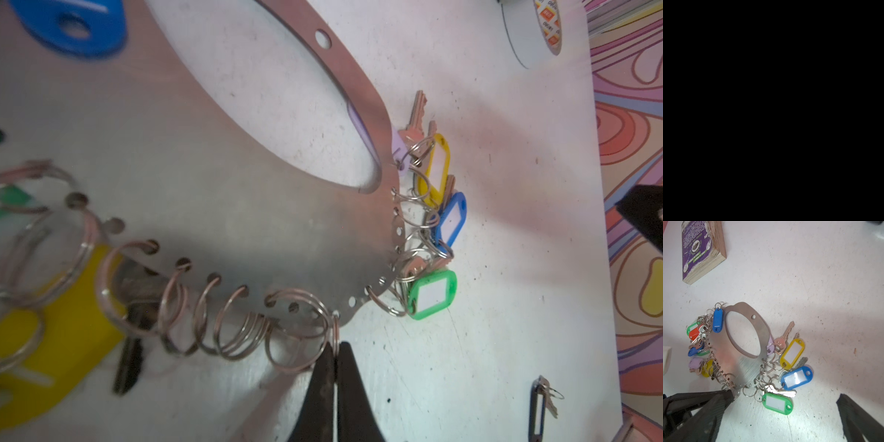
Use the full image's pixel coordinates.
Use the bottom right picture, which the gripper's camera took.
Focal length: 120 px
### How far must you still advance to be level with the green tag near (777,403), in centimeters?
5.8 cm

